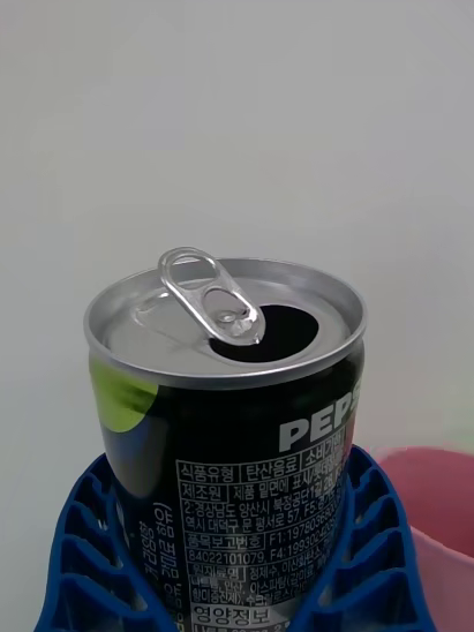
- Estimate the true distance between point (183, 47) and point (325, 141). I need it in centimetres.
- ~13.8 cm
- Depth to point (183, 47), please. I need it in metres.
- It's roughly 0.338 m from the lens.
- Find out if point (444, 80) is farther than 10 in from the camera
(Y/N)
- Y
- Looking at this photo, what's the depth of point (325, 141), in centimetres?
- It's about 38.6 cm away.
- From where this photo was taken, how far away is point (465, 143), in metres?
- 0.433 m, roughly.
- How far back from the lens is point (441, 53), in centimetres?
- 41.1 cm from the camera.
